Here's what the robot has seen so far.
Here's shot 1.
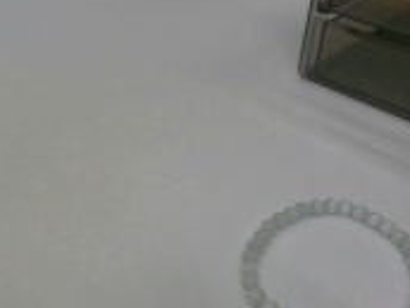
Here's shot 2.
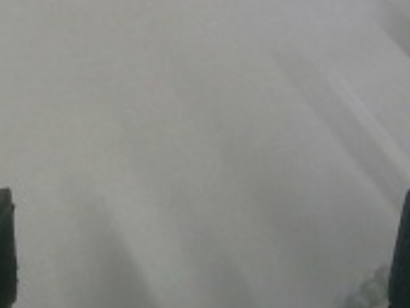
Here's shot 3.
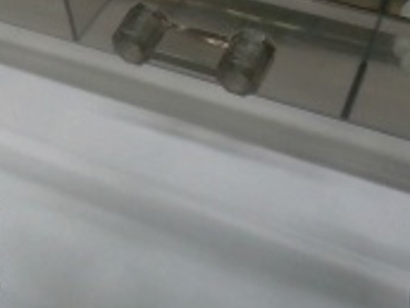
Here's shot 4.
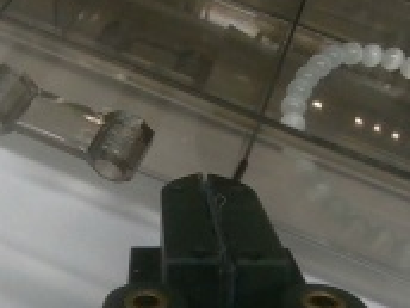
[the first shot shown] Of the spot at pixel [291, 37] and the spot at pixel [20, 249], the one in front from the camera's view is the spot at pixel [20, 249].
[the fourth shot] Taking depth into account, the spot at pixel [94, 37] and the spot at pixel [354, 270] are 110 mm apart.
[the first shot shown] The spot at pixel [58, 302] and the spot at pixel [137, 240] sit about 38 mm from each other.
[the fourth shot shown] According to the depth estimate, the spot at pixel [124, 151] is 98 mm from the camera.
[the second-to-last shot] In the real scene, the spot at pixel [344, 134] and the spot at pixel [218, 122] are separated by 39 mm, point to point.
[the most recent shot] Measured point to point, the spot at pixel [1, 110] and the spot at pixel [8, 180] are 53 mm apart.
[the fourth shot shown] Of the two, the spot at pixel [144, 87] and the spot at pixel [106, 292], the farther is the spot at pixel [106, 292].
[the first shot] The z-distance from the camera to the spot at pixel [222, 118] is 258 mm.
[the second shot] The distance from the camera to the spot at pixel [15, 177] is 159 mm.
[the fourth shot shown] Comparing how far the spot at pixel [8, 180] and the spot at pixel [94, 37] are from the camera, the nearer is the spot at pixel [8, 180].
